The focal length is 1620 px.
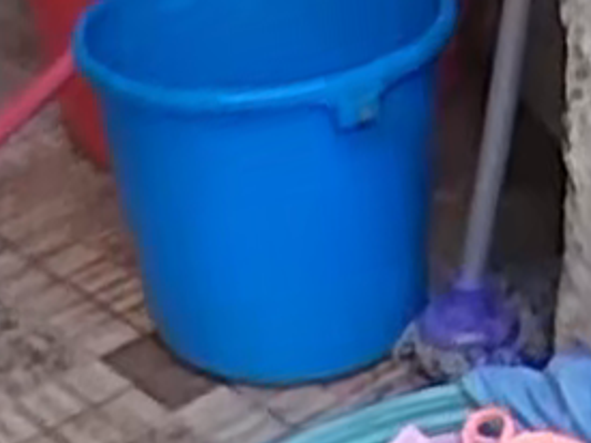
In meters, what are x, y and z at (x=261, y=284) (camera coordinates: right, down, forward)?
(-0.024, 0.044, 1.124)

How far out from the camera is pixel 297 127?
1027 millimetres

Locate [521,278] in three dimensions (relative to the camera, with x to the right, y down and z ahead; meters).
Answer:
(0.152, 0.039, 1.132)

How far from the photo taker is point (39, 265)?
1.384 meters

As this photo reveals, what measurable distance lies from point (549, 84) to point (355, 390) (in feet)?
0.862

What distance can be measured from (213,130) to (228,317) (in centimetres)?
17.2

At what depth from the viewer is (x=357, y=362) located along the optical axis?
1.178 metres

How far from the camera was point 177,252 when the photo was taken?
113.5 cm

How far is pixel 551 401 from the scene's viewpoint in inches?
36.70

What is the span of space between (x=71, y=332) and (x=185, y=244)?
0.195 m

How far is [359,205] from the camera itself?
108.7 cm

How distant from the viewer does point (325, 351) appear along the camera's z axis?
3.833 ft

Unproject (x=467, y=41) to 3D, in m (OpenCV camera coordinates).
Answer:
(0.110, -0.116, 1.073)

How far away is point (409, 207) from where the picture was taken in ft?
3.608

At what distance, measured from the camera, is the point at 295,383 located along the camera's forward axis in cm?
118.2
